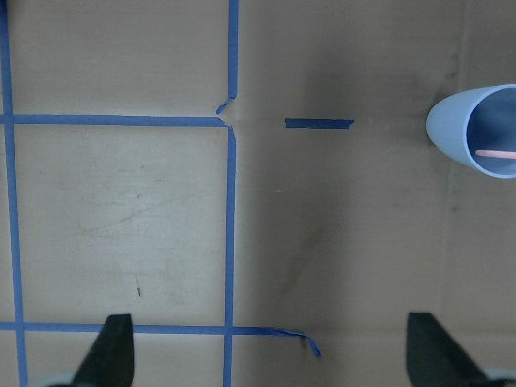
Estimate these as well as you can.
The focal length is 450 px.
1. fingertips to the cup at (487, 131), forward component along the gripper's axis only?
Looks like 0.307 meters.
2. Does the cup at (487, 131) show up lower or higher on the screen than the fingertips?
The cup at (487, 131) is higher in the frame.
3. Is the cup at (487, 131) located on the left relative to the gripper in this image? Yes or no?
no
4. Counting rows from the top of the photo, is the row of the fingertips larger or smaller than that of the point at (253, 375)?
The row number is smaller for the fingertips.
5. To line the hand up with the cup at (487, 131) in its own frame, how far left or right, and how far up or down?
You'd move 0.245 meters right and 0.052 meters up.
